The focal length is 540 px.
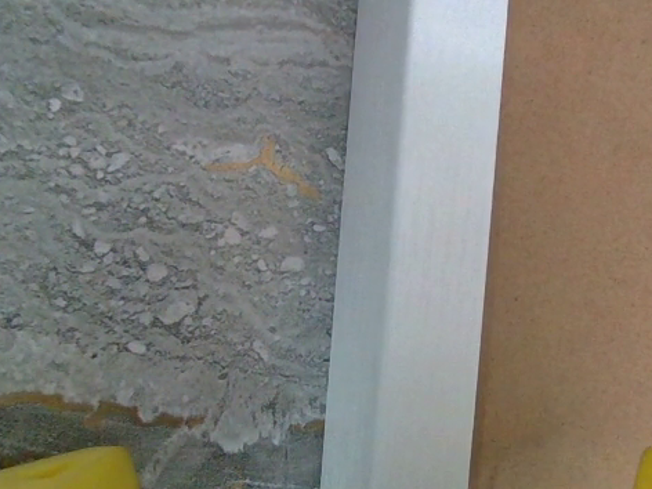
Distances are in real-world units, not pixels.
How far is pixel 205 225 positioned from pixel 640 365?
113 mm

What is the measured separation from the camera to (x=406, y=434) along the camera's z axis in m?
0.081

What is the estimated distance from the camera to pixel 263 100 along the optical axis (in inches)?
4.08

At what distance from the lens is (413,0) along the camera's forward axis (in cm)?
8.4

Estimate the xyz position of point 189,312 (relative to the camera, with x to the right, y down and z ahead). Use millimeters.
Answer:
(-24, 12, 99)

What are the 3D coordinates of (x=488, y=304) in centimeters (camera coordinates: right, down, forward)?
(3.6, 1.3, 11.6)

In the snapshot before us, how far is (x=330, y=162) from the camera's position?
0.108 m

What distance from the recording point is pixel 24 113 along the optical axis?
91 millimetres

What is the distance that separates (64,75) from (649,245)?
13.5 cm

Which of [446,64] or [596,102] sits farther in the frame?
[596,102]

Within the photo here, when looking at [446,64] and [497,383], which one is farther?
[497,383]

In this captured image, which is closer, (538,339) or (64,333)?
(64,333)

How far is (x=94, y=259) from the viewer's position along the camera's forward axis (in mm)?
95

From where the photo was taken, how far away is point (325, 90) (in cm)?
10.8

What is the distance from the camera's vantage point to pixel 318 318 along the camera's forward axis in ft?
0.351

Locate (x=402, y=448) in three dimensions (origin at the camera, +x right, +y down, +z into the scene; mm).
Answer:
(12, 31, 81)

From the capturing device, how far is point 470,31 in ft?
0.280

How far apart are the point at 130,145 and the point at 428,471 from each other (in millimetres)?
73

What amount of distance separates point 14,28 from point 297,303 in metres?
0.064

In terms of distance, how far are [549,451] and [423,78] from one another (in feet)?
0.304
